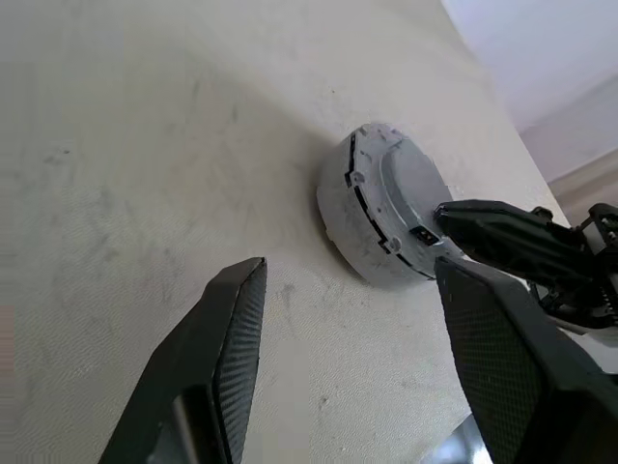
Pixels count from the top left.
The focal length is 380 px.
From the viewpoint of this photo, the round metal motor housing at (359,225) is 18 centimetres away.
The range from the camera to the spot at pixel (126,273) is 13 centimetres.
The spot at pixel (203,108) has a depth from the camera of 18 centimetres.
In this image, the depth of the spot at pixel (31,354) is roughly 10 centimetres.
A straight line from the round metal motor housing at (359,225) to the spot at pixel (203,108) would be 9 centimetres long.
Relative to the camera, the spot at pixel (83,378) sits at a depth of 10 centimetres.
The spot at pixel (231,84) appears at a camera distance of 20 centimetres.
Depth-wise, the spot at pixel (276,217) exceeds the spot at pixel (62,220) by 6 centimetres.
